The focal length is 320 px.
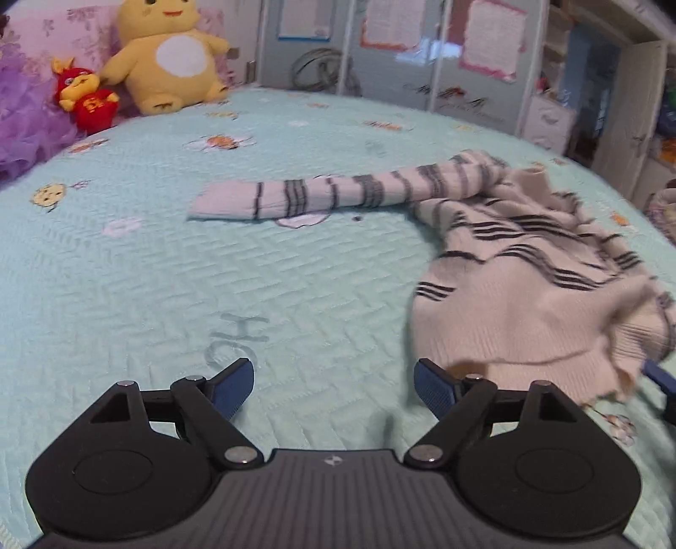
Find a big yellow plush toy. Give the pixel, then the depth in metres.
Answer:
[169, 55], 0.772 metres

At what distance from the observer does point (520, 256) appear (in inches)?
9.62

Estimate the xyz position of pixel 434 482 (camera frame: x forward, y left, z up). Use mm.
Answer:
(51, -20, -39)

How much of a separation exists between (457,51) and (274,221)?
2.202 m

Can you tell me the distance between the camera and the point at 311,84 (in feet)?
6.609

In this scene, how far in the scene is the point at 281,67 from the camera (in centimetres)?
196.3

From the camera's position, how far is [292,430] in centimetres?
15.8

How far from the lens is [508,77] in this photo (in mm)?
1581

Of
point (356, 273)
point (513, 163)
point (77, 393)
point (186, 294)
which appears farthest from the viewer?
point (513, 163)

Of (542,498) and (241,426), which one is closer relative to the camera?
(542,498)

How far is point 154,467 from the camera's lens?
0.050 meters

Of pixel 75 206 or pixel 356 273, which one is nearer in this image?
pixel 356 273

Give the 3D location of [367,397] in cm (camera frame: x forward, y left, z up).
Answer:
(17.9, -2.1, -6.6)

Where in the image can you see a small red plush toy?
(87,97)

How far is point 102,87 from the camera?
2.234 feet

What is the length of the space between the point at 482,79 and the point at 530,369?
229.7cm

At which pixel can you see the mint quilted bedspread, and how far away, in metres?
[169,287], 0.233 metres

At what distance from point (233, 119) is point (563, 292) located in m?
0.824

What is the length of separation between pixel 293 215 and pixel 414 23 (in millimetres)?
2208

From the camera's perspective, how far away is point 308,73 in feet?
6.432
